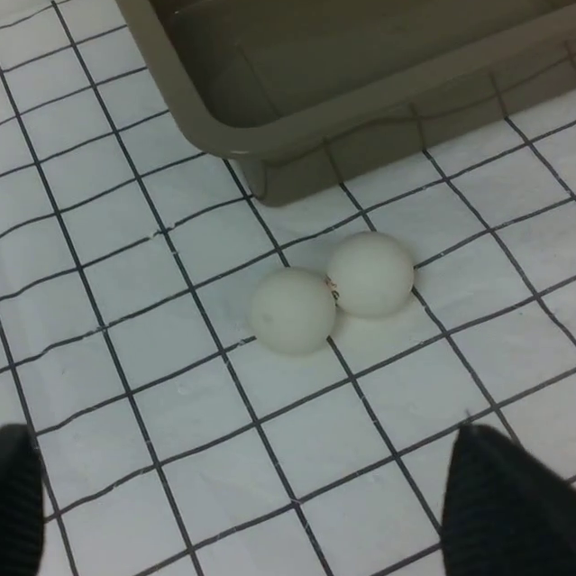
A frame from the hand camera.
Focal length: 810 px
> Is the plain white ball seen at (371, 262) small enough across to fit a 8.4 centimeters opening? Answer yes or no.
Yes
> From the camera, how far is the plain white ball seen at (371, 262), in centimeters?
36.2 centimeters
